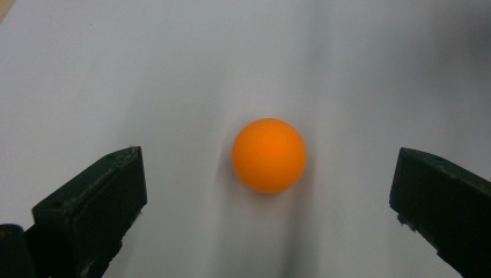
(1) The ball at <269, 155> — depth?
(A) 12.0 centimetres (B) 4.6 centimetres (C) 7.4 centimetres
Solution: A
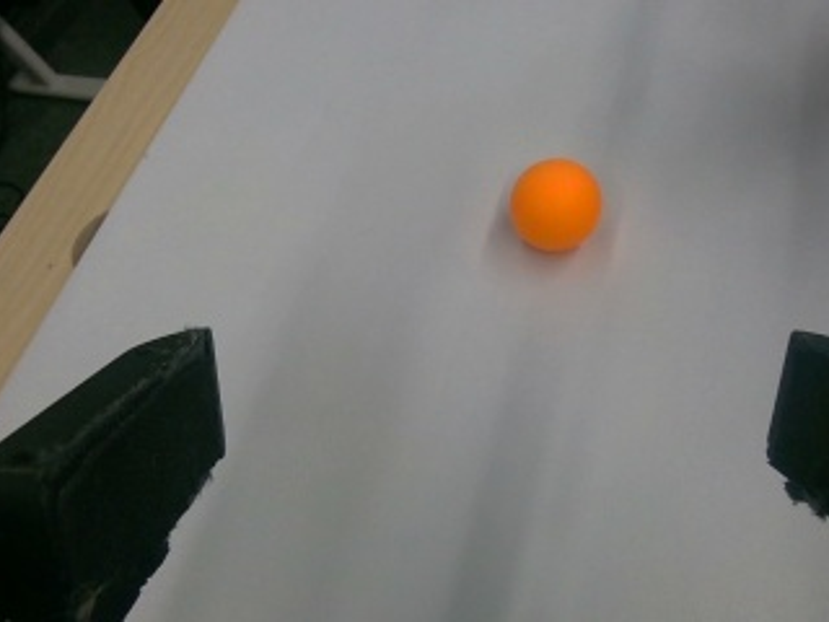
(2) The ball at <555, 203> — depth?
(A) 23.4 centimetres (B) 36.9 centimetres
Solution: A
